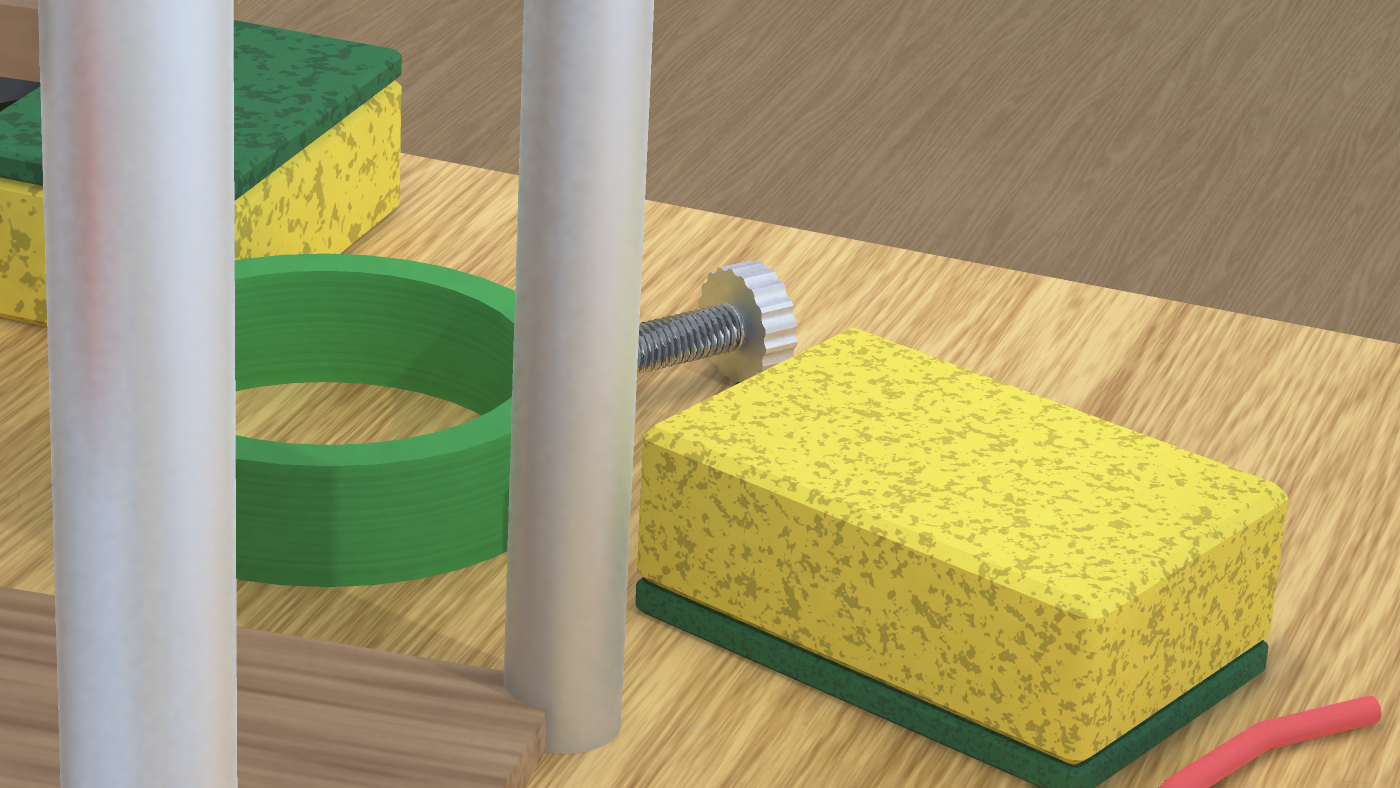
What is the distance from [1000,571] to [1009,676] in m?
0.018

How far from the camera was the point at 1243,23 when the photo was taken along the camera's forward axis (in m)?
3.640

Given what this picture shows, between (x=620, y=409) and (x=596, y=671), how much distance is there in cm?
4.7

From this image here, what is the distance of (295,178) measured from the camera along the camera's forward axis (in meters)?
0.765

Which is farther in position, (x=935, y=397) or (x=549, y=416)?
(x=935, y=397)

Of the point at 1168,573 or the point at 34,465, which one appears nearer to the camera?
the point at 1168,573

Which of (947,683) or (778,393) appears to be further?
(778,393)

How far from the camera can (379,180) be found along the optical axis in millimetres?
807

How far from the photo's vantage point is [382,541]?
2.182 ft

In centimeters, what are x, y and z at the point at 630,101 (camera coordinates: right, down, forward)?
(-1.1, -4.5, 57.3)

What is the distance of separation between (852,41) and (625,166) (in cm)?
298.3

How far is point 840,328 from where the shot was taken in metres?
0.777

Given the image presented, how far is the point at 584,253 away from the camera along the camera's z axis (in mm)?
580

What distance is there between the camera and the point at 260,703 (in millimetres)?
613

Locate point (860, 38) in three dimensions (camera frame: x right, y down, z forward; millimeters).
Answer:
(152, -336, 3550)

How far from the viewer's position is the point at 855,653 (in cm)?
63.3

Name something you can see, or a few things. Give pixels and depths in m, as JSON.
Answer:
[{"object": "bolt", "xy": [726, 325], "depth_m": 0.741}]

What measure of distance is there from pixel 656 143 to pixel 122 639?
2.888 meters
